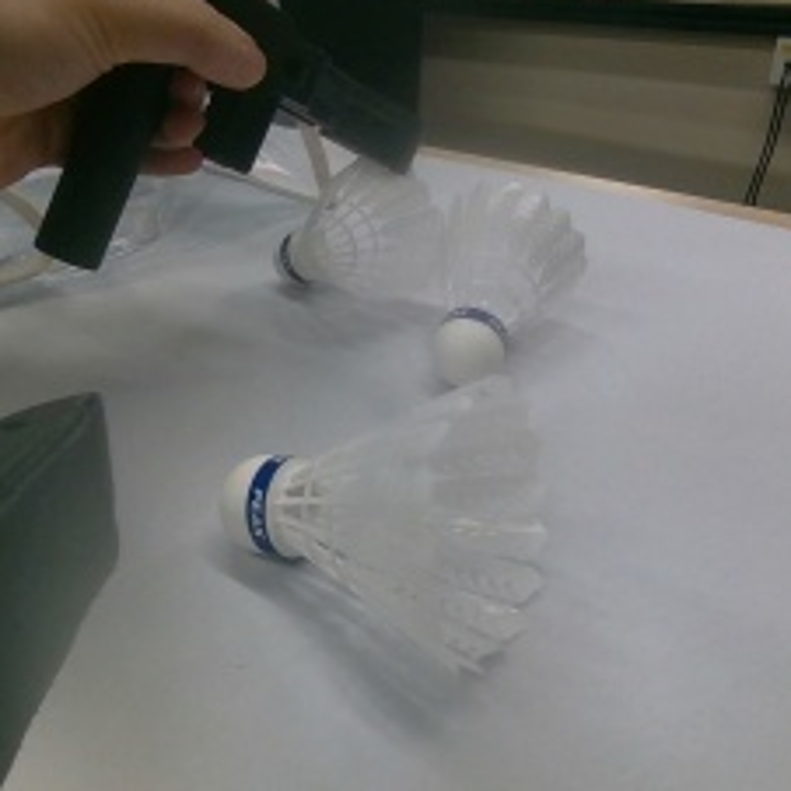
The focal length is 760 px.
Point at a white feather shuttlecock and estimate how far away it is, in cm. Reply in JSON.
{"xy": [512, 257], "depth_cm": 28.6}
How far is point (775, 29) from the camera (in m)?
1.321
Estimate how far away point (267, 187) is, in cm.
49.8
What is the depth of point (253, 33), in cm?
25.3
